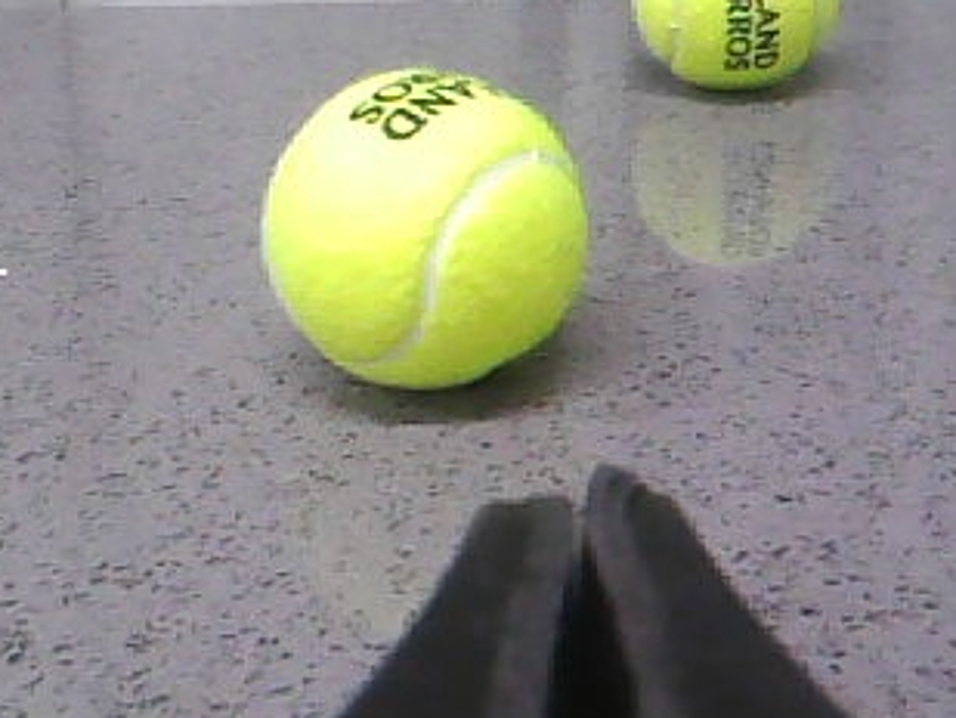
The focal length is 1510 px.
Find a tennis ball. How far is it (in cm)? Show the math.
Location: (425, 205)
Opposite edges: (281, 304), (564, 149)
Span in pixels = √((564 − 281)² + (304 − 149)²) = 323 px
True span ≈ 6.6 cm
Distance from the camera = focal length × true span / span in pixels = 1510 × 6.6 / 323 = 30.9 cm
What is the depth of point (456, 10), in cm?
63.6
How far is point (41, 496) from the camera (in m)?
0.297
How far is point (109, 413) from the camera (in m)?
0.326
